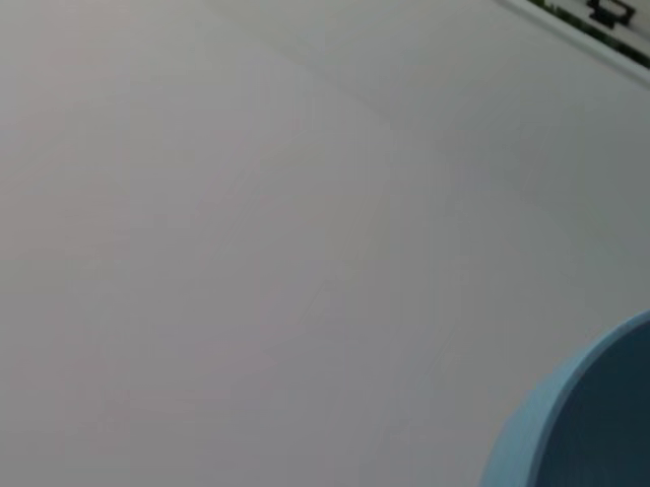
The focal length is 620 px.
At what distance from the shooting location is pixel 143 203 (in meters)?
0.47

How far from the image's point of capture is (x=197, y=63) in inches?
24.67

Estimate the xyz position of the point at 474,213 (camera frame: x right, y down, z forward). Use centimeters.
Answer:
(15.5, -3.2, 61.4)

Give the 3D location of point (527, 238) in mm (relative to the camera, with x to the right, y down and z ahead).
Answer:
(210, -7, 623)

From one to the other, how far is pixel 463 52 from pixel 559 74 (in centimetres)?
17.2

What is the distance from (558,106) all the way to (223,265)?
0.61 m

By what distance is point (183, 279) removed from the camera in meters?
0.44

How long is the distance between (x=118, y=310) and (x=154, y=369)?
0.05m

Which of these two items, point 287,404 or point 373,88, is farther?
point 373,88

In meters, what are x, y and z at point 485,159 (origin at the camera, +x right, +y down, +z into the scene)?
(0.188, -0.097, 0.695)

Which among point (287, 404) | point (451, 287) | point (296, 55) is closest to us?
point (287, 404)

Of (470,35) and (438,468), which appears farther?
(470,35)

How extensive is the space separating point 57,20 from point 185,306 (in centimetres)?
34.6

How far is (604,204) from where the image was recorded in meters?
0.72

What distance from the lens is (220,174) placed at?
0.52 metres

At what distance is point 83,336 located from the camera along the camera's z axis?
389 millimetres

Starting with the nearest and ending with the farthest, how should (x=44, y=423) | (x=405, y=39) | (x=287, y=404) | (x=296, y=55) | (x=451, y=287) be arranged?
1. (x=44, y=423)
2. (x=287, y=404)
3. (x=451, y=287)
4. (x=296, y=55)
5. (x=405, y=39)

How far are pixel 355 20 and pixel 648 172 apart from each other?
17.11 inches

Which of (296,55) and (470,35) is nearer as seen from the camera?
(296,55)

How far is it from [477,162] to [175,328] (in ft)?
1.35

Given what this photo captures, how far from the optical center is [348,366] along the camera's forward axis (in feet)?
1.49

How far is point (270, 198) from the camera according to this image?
1.720ft

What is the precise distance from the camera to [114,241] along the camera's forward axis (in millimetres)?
442
